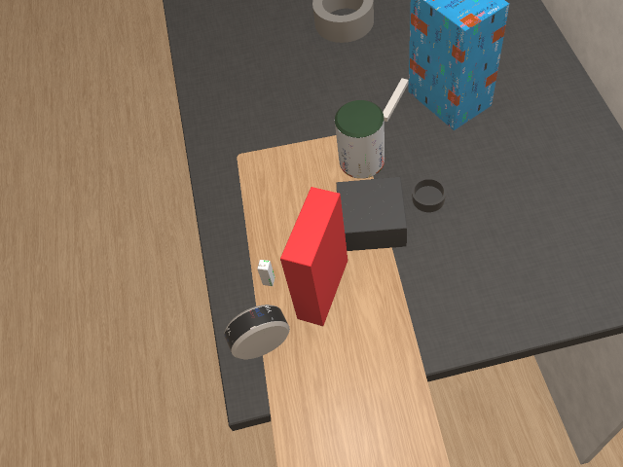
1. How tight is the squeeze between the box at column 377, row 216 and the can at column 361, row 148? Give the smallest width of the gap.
3.8 centimeters.
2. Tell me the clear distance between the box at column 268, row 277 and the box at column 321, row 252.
5.3 centimeters.
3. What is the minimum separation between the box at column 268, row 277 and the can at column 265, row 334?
6.1 centimeters.
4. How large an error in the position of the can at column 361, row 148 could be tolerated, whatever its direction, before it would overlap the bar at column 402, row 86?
5.7 centimeters.
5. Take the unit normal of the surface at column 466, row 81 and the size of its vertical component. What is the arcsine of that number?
0 deg.
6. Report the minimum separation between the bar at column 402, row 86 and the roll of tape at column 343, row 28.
13.6 centimeters.
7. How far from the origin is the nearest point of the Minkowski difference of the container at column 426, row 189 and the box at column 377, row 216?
1.6 centimeters.
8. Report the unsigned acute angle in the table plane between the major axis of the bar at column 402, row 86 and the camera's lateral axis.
64 deg.
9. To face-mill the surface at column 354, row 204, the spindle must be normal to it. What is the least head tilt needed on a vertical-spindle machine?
0 deg.
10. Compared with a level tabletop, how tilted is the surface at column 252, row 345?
90 deg.
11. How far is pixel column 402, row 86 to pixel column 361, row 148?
21.6 centimeters.
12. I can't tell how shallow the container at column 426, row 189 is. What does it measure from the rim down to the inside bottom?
1.6 centimeters.
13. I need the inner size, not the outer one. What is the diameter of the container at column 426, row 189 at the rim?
4.5 centimeters.
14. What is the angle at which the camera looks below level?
58 deg.
